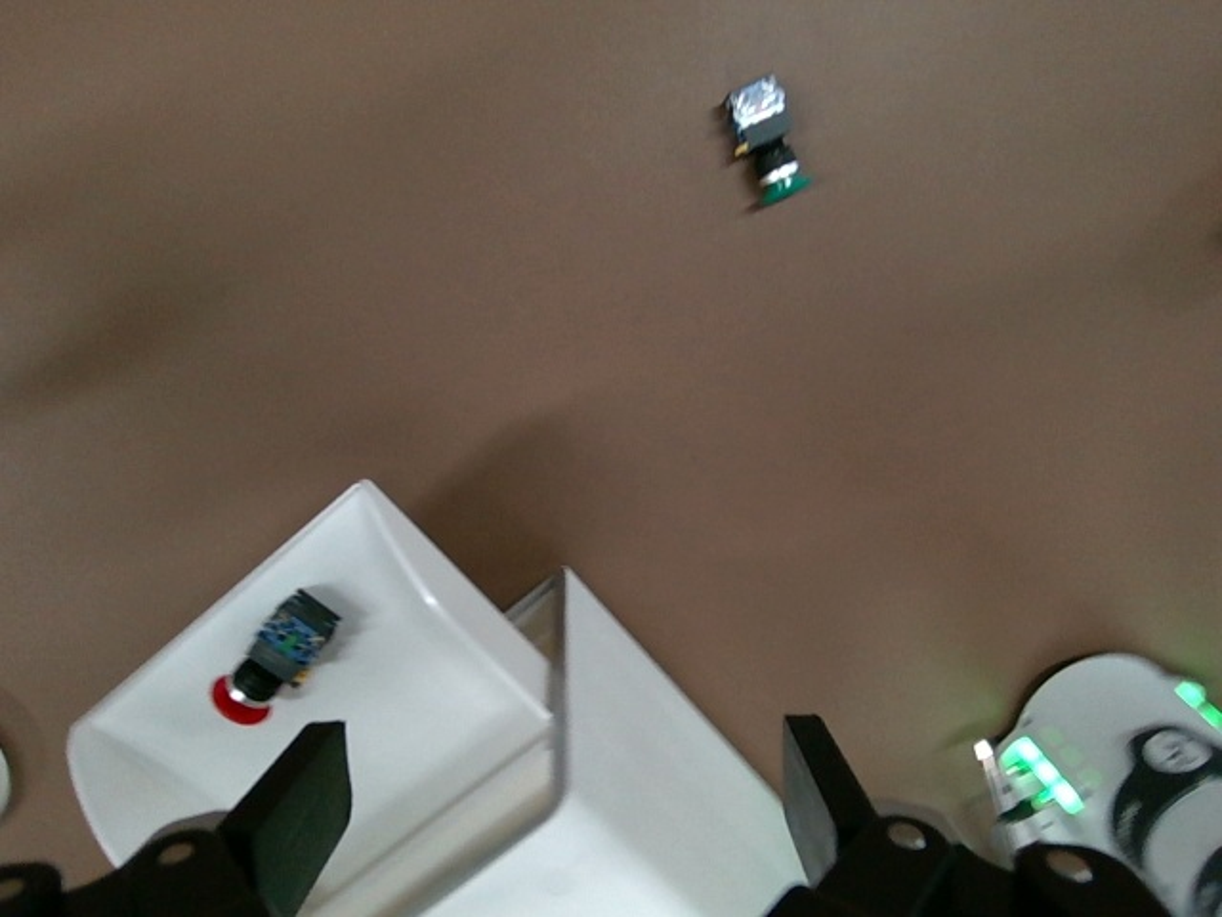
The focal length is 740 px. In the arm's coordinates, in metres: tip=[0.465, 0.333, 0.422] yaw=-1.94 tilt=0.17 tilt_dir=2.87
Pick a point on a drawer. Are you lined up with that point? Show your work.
Drawer: pixel (442, 669)
Spot straight below the gripper: (585, 384)
Gap right in the image ≈ -0.091 m
Gap up in the image ≈ -0.150 m
Image right, in the arm's axes = (cos(yaw), sin(yaw)) = (cos(-1.94), sin(-1.94)) = (-0.361, -0.933)
Image up, in the arm's axes = (-sin(yaw), cos(yaw)) = (0.933, -0.361)
Move = gap right × image right + gap up × image up = -0.091 × (-0.361, -0.933) + (-0.150) × (0.933, -0.361) = (-0.107, 0.139) m
Goal = tip + move = (0.465, 0.333) + (-0.107, 0.139) = (0.358, 0.472) m
Distance to move = √((-0.107)² + 0.139²) = 0.175 m
Lined up (within 0.02 m)? 0.175 ≥ 0.02, so no
